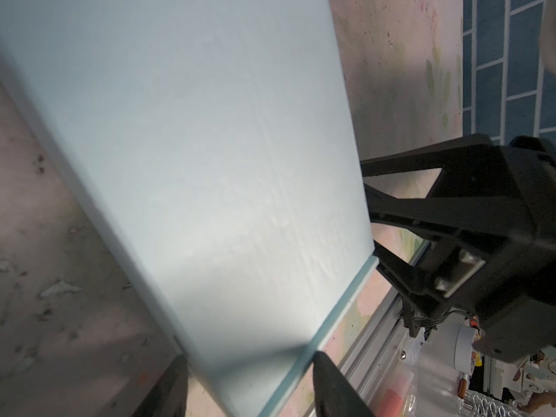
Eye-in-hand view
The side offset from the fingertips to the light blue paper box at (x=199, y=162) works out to 1.2 cm left.
